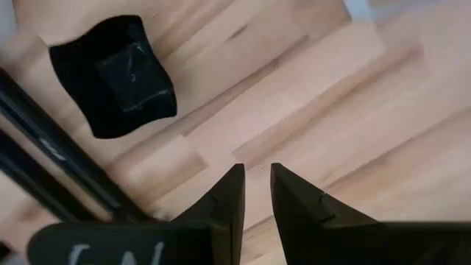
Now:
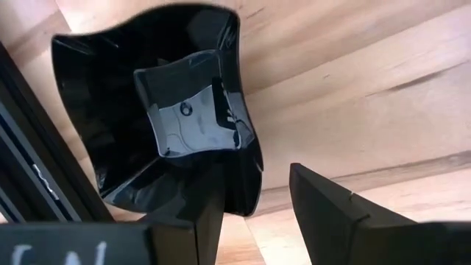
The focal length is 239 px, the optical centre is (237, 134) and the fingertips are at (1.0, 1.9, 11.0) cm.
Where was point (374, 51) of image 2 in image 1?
[216, 21]
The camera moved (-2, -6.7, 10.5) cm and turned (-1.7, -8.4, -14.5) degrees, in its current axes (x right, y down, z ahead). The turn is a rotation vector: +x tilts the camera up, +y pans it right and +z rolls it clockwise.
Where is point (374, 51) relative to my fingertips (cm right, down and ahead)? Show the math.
Match in image 1: (216, 21)
Lens distortion: small
Corrected for the turn = (216, 21) rotated by (1.7, 8.4, 14.5) degrees = (281, 14)
Shift in x = 281 - 374 = -93 px
Pixels from centre = 281 - 237 = 44 px
Depth = (focal length * move right - pixels from centre * move ahead) / shift = (239 * (-2) - 44 * 10.5) / (-93) = (-478 - 462) / (-93) = -940 / (-93) = 10.1 cm
Right of the camera = (x - centre x) * depth / focal length = (374 - 237) * 10.1 / 239 = 5.8 cm
Down from the camera = (y - centre y) * depth / focal length = (51 - 134) * 10.1 / 239 = -3.5 cm
From the fingertips = (right, down, depth) - fingertips = (5.8, -3.5, 10.1) - (1.0, 1.9, 11.0) = (4.8, -5.4, -0.9) cm
If I closed now, would that point be between the fingertips? no
